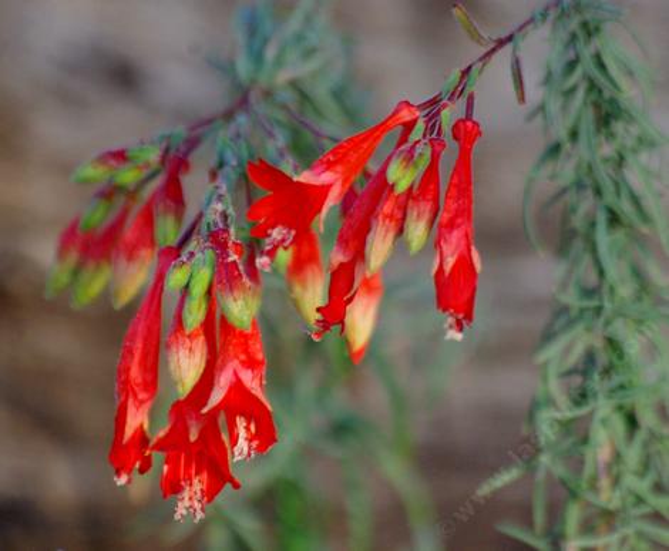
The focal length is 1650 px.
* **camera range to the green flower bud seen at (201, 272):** 21 centimetres
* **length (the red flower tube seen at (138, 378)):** 3 centimetres
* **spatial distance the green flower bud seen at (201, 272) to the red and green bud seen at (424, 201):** 3 centimetres
